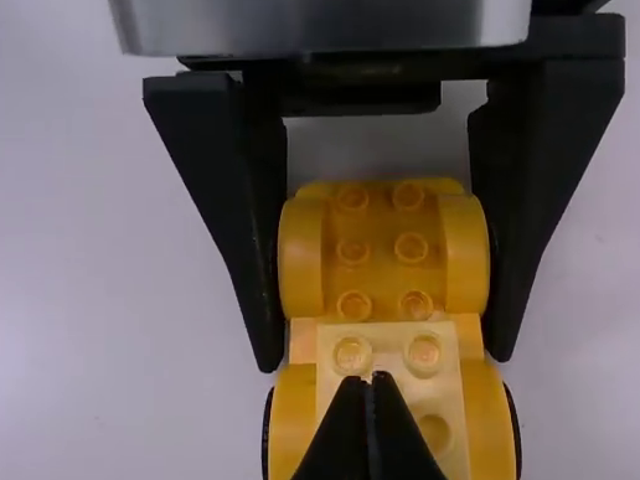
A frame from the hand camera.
Operator: Check whether the pale yellow brick at x=449, y=355 sits less than 0.01 m away from the jaw tips. Yes or no?
Robot: No.
